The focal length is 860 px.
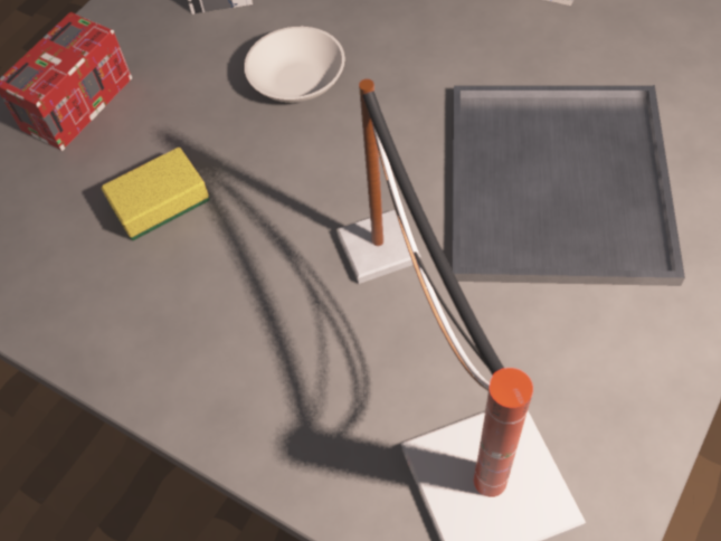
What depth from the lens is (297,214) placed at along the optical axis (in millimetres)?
905

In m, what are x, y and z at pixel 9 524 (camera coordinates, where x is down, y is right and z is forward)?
(0.484, -0.668, 1.606)

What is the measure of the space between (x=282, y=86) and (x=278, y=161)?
0.108 metres

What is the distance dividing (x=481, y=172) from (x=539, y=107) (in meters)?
0.113

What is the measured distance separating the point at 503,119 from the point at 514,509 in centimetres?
44.0

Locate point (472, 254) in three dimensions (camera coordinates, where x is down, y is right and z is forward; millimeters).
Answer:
(-16, 112, 861)

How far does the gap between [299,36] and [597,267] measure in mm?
444

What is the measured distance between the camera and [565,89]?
0.955 metres

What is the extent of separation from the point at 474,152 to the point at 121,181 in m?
0.379

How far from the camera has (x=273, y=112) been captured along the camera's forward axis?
98.3cm

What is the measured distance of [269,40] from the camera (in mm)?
1009

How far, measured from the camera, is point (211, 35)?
41.63 inches

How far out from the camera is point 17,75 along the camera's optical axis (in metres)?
0.932

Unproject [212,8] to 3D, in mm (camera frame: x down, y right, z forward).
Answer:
(-329, -185, 1077)

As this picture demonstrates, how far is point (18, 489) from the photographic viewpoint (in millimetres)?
1643

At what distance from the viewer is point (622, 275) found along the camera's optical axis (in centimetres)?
82.4

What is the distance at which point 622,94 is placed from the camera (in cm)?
95.4
